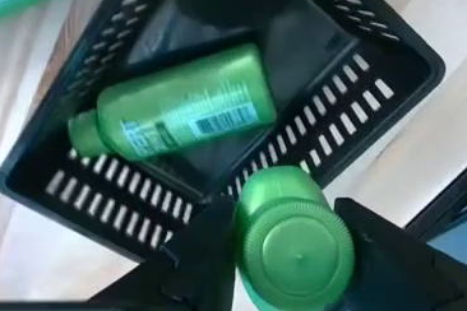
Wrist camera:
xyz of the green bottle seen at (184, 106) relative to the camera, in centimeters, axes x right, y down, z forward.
(-2.7, -1.9, 18.6)
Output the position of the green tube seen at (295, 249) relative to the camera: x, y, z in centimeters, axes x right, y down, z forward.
(1.0, 2.0, 8.1)
